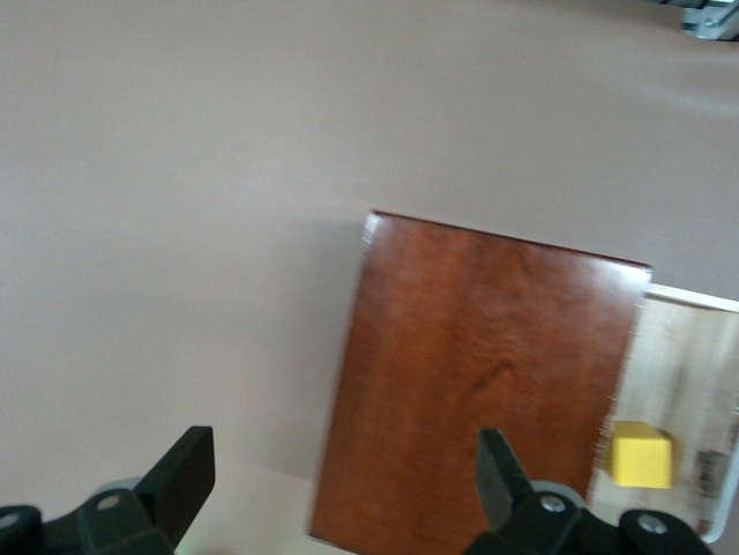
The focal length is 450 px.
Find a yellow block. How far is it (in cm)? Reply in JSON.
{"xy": [640, 453], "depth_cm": 44.3}
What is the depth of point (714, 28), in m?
0.54
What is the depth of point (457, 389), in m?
0.43
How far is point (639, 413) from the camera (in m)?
0.48
